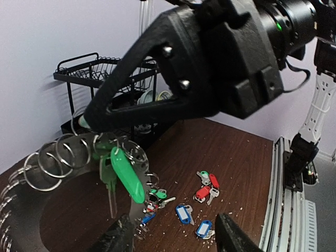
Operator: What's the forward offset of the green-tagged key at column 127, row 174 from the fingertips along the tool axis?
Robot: 0.030 meters
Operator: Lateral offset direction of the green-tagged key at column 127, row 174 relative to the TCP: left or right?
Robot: Left
